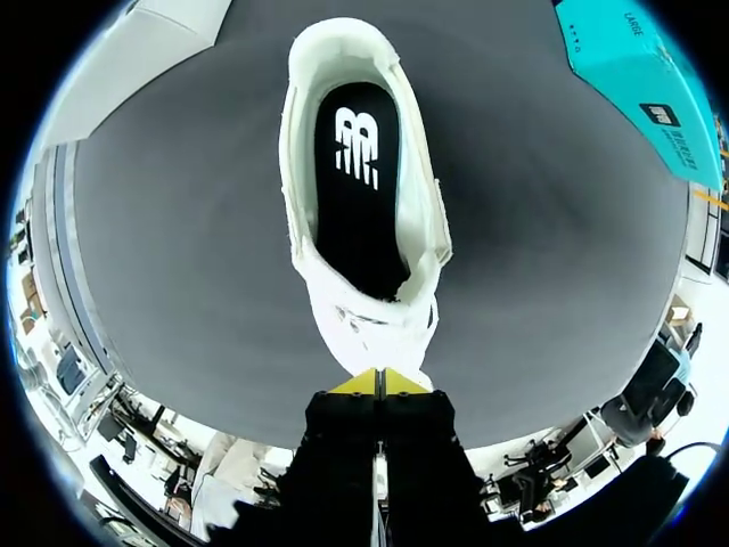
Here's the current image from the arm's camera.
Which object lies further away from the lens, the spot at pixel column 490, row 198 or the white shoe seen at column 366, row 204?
spot at pixel column 490, row 198

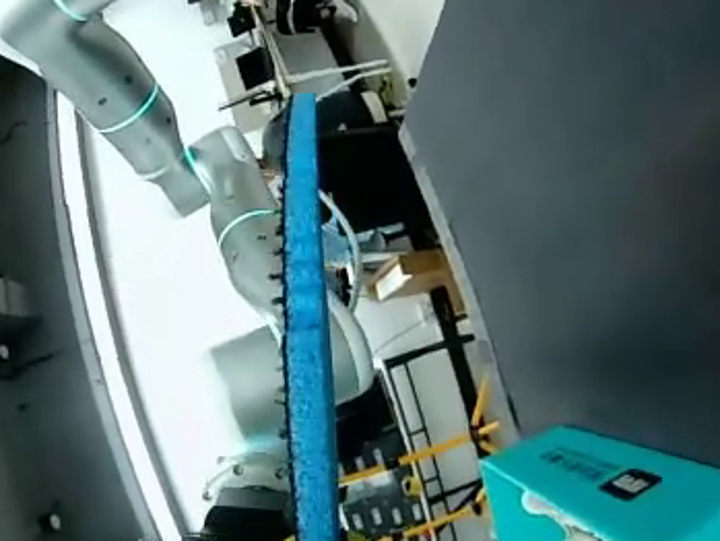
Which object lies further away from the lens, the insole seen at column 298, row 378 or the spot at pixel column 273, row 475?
spot at pixel column 273, row 475

